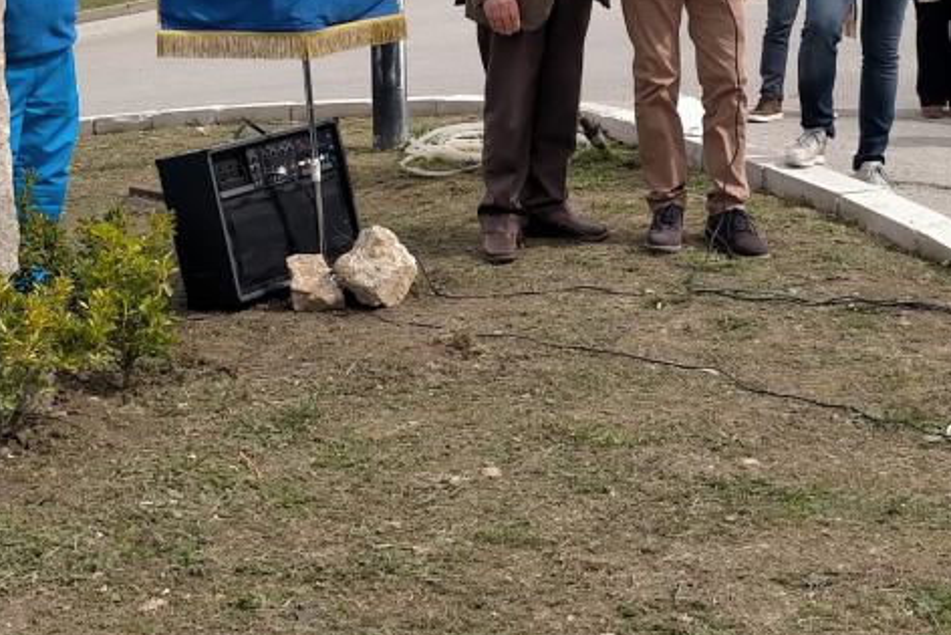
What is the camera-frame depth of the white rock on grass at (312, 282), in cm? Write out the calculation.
Edge pixels: (288, 289), (342, 289)
Actual span across the line of sight: about 17.3 cm
Span in the image = 342 - 288 = 54 px
Focal length: about 1760 px
Depth = focal length * actual span / span in the image = 1760 * 17.3 / 54 = 563.9 cm
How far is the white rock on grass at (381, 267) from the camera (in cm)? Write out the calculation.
Edge pixels: (403, 243), (352, 301)
Actual span across the line of sight: about 24.7 cm
Span in the image = sqrt((403 - 352)^2 + (301 - 243)^2) = 77 px
Depth = focal length * actual span / span in the image = 1760 * 24.7 / 77 = 564.6 cm
